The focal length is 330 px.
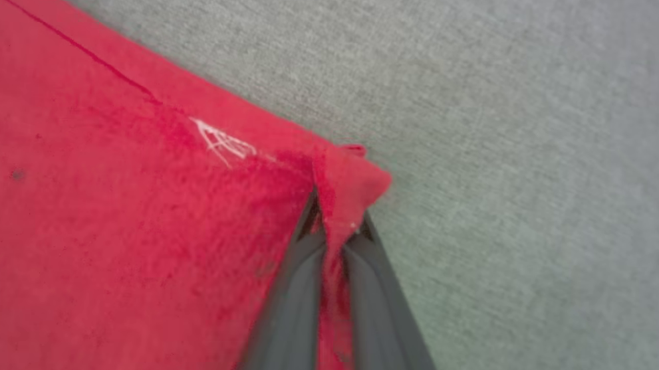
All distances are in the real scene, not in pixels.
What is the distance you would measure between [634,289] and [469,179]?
81 mm

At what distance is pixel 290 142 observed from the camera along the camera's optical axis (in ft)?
0.32

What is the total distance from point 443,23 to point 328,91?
48 millimetres

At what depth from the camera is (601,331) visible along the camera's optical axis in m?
0.12

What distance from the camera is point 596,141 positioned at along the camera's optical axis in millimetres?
117

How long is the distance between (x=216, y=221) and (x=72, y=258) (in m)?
0.04

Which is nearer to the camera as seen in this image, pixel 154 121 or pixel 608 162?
pixel 154 121

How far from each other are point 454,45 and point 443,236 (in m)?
0.07

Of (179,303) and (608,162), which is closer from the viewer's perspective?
(179,303)

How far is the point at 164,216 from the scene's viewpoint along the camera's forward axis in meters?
0.10

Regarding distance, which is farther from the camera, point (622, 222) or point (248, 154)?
point (622, 222)

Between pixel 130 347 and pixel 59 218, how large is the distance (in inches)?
1.68

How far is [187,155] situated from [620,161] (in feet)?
0.51

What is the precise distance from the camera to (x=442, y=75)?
0.359ft

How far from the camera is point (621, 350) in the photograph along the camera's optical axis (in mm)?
119

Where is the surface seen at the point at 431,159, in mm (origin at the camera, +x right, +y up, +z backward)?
(34, 9, -109)

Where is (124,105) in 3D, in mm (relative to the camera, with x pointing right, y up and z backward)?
(-61, 23, -94)

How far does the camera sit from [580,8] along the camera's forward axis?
0.391ft

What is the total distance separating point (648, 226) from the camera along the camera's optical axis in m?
0.12

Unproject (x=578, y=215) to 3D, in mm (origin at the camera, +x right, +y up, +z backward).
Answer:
(91, -11, -116)

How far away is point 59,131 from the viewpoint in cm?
9.2
